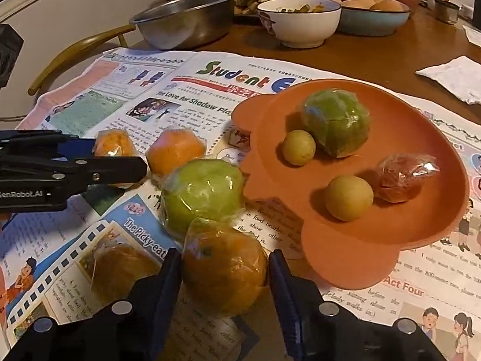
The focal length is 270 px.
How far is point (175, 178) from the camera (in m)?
0.145
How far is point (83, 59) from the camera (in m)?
0.880
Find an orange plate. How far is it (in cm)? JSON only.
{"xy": [356, 254], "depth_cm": 10.6}
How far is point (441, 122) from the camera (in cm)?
18.0
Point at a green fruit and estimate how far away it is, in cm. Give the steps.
Position in the image: (206, 187)
Opposite edges: (162, 210), (242, 177)
Size in the image = sqrt((242 - 162)^2 + (210 - 177)^2) = 87 px
Actual size: about 4.6 cm
Depth = focal length * actual size / size in the image = 270 * 4.6 / 87 = 14.3 cm
